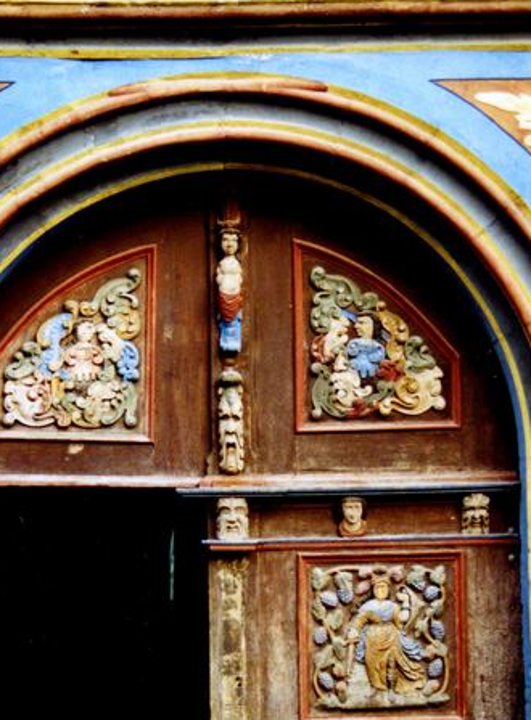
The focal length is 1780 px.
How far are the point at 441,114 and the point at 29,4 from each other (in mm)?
1741

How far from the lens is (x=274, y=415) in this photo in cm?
760

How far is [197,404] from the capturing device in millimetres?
7582

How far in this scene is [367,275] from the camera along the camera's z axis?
301 inches

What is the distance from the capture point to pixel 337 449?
759 cm

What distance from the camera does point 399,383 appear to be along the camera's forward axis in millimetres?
7587

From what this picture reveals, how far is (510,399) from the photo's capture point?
7471mm

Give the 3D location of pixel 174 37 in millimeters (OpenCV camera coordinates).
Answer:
(-376, -1331, 7367)

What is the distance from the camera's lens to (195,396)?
24.9 feet

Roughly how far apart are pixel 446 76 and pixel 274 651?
2517 mm

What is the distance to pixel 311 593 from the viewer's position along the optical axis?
7.56m

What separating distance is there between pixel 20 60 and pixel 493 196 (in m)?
2.02

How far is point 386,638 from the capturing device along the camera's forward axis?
7.55 meters

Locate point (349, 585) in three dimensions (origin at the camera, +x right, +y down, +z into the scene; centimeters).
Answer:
(36, 96, 754)

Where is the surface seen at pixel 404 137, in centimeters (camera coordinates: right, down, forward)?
(57, -91, 732)

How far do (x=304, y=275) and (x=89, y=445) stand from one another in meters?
1.17

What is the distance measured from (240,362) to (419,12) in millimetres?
1628

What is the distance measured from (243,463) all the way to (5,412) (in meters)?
1.03
